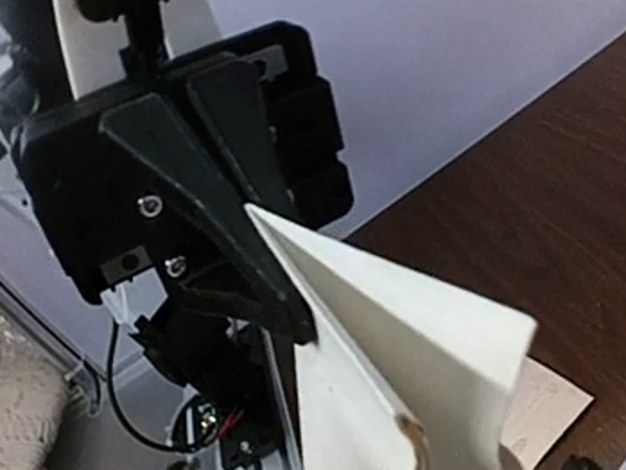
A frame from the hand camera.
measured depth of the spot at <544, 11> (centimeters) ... 73
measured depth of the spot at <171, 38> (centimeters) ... 17
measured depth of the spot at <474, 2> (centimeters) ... 71
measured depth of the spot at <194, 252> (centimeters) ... 17
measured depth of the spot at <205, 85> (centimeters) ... 16
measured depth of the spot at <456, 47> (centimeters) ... 73
